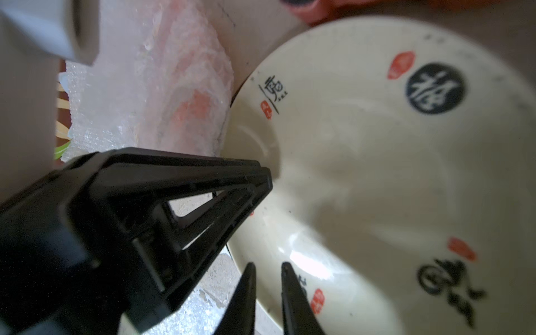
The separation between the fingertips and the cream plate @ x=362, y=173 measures 3 in.
